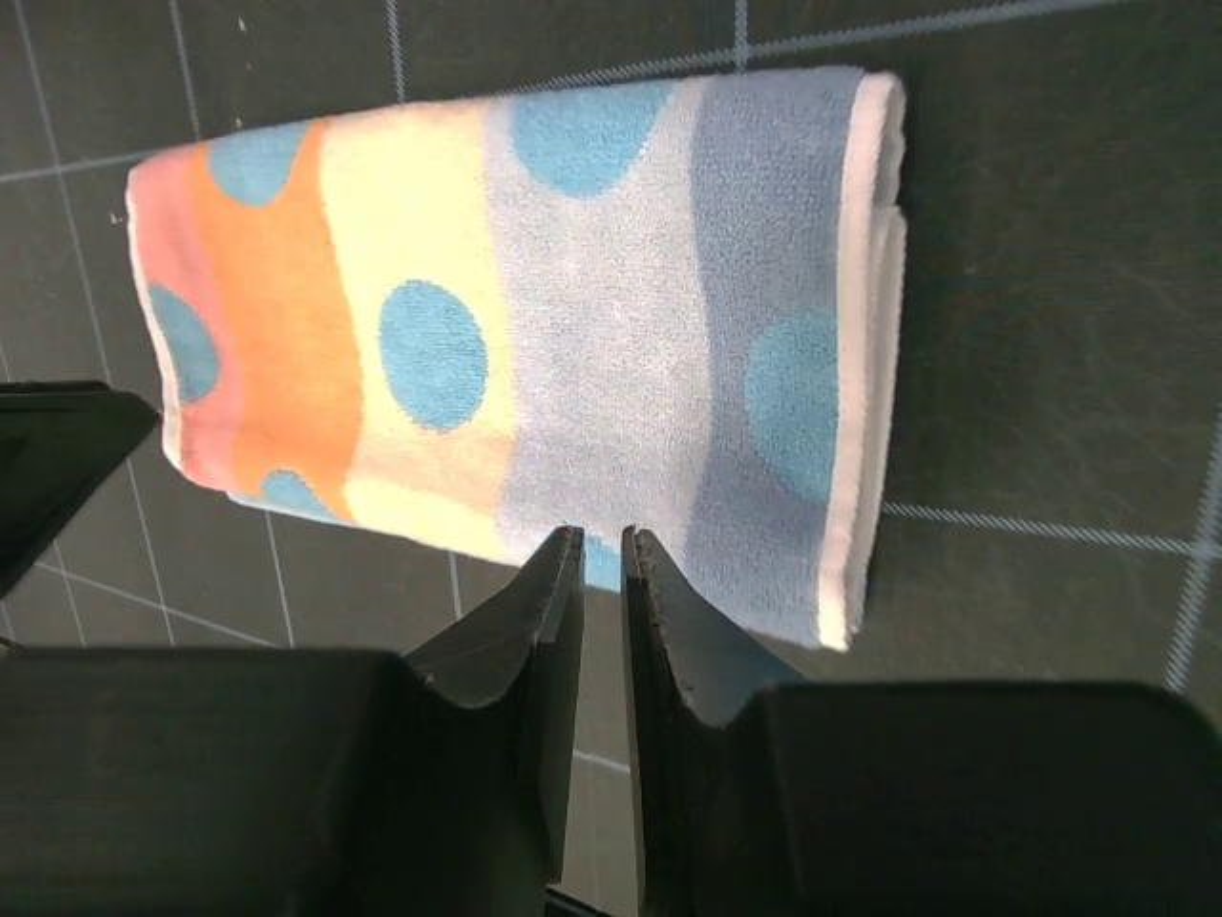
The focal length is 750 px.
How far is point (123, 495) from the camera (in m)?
0.380
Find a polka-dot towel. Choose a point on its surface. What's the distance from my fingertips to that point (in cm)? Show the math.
Where the fingertips would meet: pixel (599, 548), depth ≈ 14.9 cm
Polka-dot towel: pixel (472, 325), depth ≈ 21.2 cm
Forward = object depth - fingertip depth = 21.2 - 14.9 = 6.3 cm
Right of the fingertips ≈ -3.7 cm
Down from the fingertips ≈ -5.5 cm
Total distance = sqrt(forward^2 + right^2 + down^2) = sqrt(6.3^2 + (-3.7)^2 + (-5.5)^2) = 9.1 cm
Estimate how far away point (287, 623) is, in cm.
33.7
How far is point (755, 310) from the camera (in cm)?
16.5
